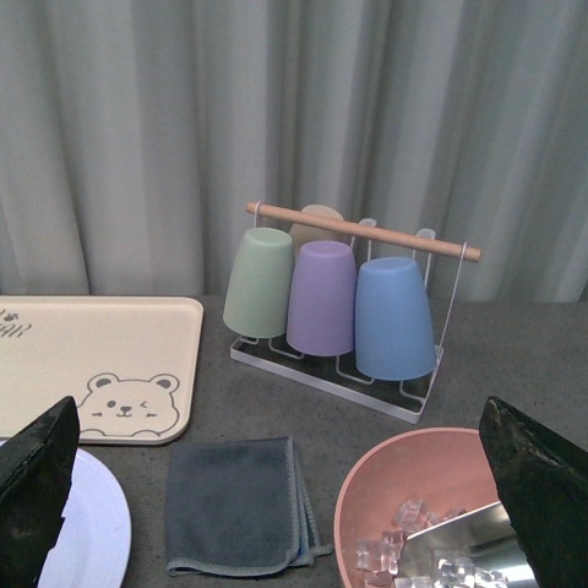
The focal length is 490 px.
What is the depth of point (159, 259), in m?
0.711
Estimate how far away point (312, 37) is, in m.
0.603
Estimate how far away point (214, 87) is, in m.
0.619
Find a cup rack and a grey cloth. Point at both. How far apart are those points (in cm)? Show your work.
Cup rack: at (336, 376), depth ~ 56.1 cm
Grey cloth: at (241, 521), depth ~ 40.4 cm
Gap in the image plane ~ 14.8 cm
Depth gap = 56.1 - 40.4 = 15.7 cm
Straight-line distance = sqrt(gap in the image plane**2 + depth gap**2) = sqrt(14.8**2 + 15.7**2) = 21.6 cm
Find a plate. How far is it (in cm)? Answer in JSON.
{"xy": [88, 556], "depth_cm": 36.3}
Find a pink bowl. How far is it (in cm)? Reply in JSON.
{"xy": [437, 466], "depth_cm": 37.5}
